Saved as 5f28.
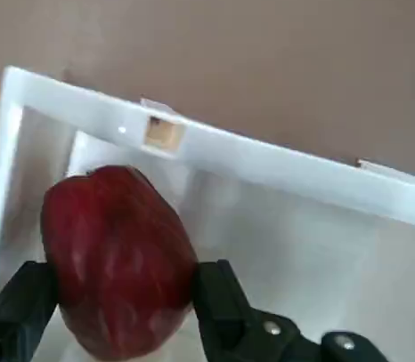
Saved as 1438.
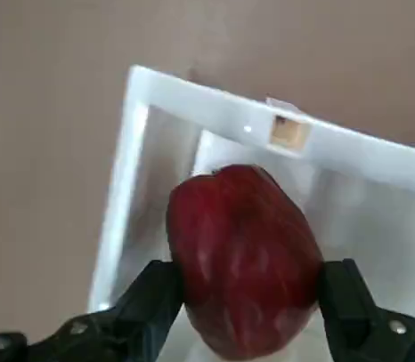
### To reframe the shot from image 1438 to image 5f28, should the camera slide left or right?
Right.

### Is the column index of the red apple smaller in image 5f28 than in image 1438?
Yes.

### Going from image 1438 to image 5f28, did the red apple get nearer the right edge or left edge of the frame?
Left edge.

